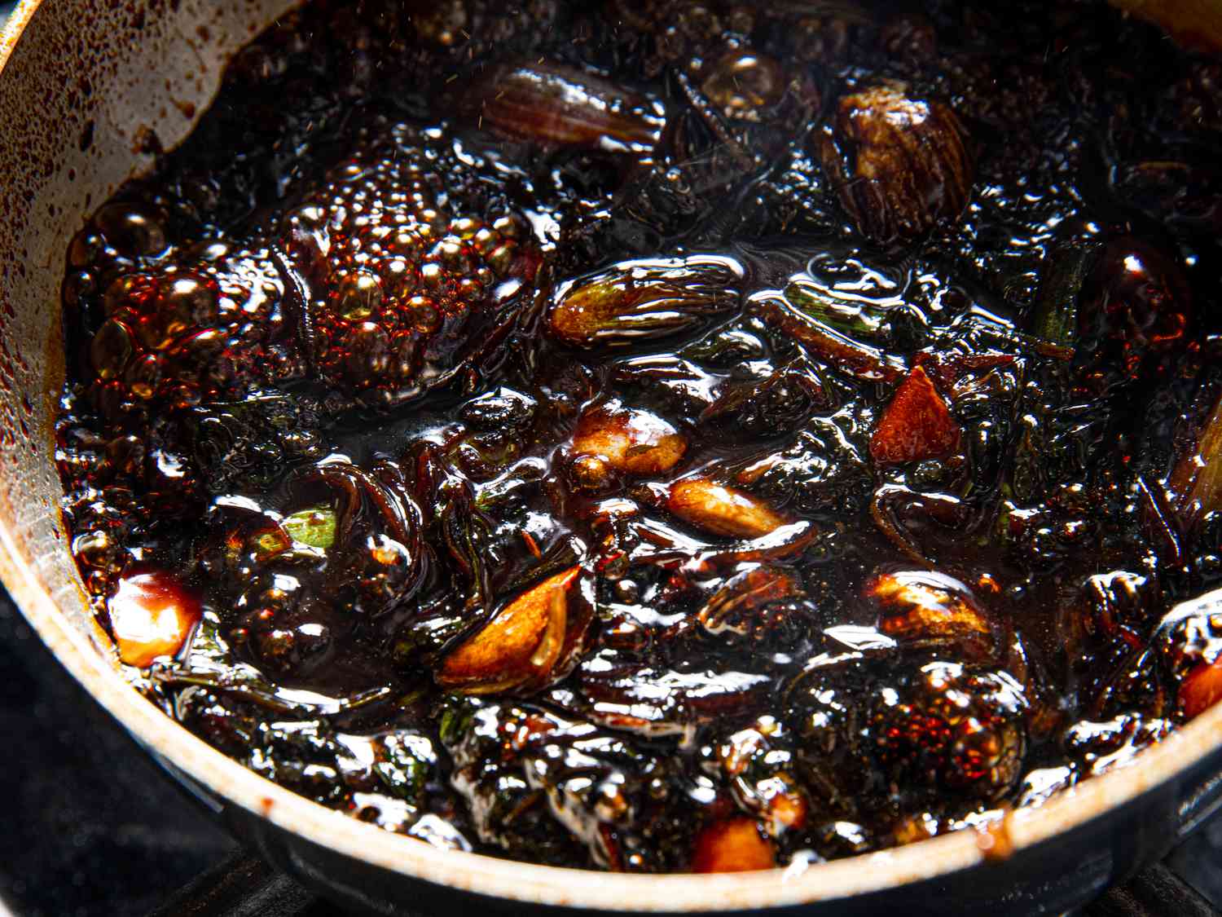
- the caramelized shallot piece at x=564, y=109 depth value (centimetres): 37
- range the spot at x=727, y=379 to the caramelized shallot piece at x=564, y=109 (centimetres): 7
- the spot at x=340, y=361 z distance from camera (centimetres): 34
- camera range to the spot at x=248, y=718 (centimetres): 30
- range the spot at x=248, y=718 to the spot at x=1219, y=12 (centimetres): 23
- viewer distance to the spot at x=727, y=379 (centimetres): 34
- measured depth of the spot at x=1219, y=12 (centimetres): 35
